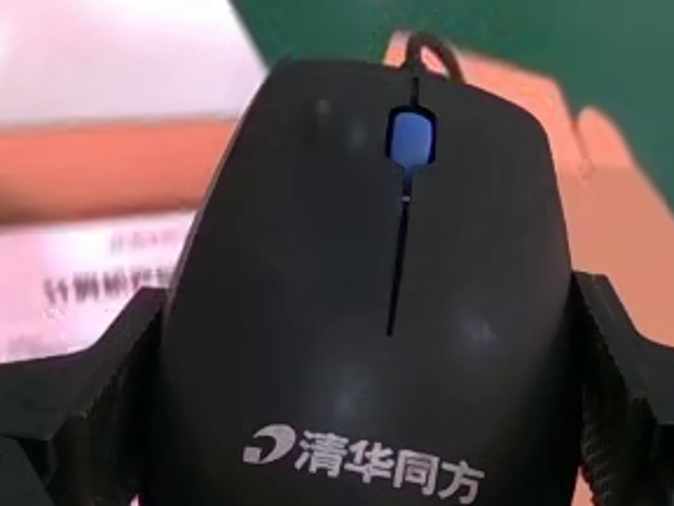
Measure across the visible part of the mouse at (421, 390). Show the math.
Real size ≈ 6.0 cm
Edges: (148, 385), (581, 394)
Apparent size = √((581 − 148)² + (394 − 385)²) = 433 px
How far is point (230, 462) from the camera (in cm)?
12.6
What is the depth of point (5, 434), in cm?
11.8
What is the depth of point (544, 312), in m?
0.141
